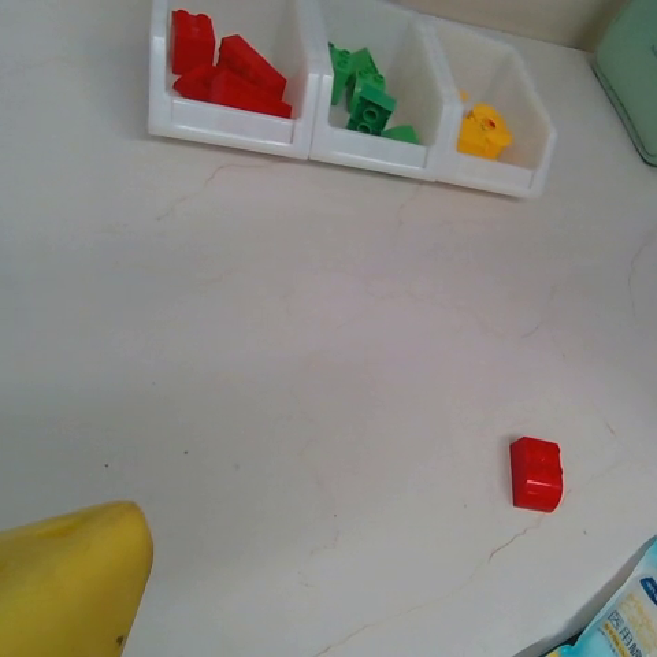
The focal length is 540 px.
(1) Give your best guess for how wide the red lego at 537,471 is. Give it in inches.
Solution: I'd estimate 1.4 inches.
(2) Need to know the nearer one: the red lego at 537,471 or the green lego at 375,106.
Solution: The red lego, by the look of it.
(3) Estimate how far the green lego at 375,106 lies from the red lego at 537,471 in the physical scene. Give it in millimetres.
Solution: My estimate is 332 millimetres.
